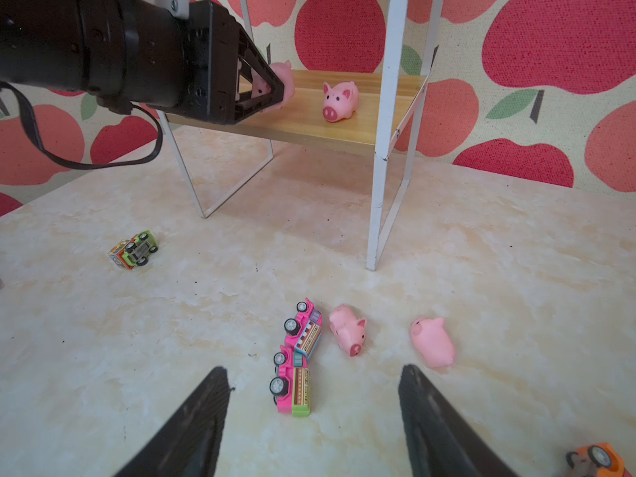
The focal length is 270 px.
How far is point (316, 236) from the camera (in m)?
0.398
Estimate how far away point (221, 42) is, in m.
0.159
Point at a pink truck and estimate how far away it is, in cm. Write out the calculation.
Position in the image: (303, 328)
Opposite edges: (289, 318), (320, 336)
Size in the image = √((320 − 289)² + (336 − 318)²) = 36 px
Physical size ≈ 3.4 cm
Depth = focal length × physical size / size in the image = 270 × 3.4 / 36 = 25.5 cm
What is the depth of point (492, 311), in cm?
29.2
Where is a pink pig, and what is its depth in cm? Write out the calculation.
Position in the image: (342, 96)
Opposite edges: (324, 101), (358, 101)
Size in the image = 358 − 324 = 34 px
Physical size ≈ 3.5 cm
Depth = focal length × physical size / size in the image = 270 × 3.5 / 34 = 27.8 cm
